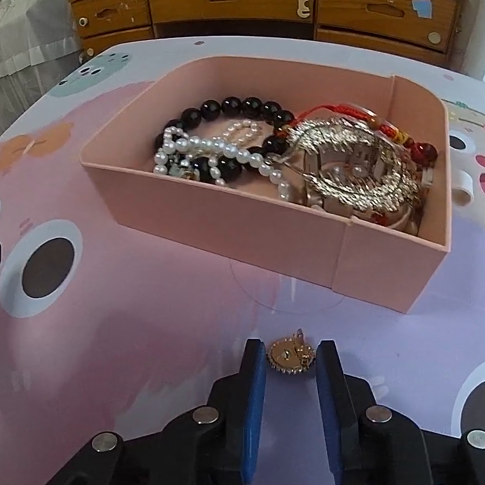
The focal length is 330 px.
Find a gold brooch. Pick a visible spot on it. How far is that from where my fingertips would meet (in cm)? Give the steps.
Where the fingertips would meet: at (291, 361), depth ≈ 12.9 cm
Gold brooch: at (290, 356), depth ≈ 13.1 cm
Forward = object depth − fingertip depth = 13.1 − 12.9 = 0.2 cm
Right of the fingertips ≈ 0.0 cm
Down from the fingertips ≈ -0.1 cm
Total distance = √(forward² + right² + down²) = √(0.2² + 0.0² + (-0.1)²) = 0.2 cm
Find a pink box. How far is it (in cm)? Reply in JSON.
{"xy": [365, 261], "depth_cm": 12.3}
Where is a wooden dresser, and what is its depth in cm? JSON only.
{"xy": [335, 0], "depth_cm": 59.4}
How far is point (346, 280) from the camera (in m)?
0.138
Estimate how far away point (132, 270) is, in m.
0.156
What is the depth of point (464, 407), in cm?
11.9
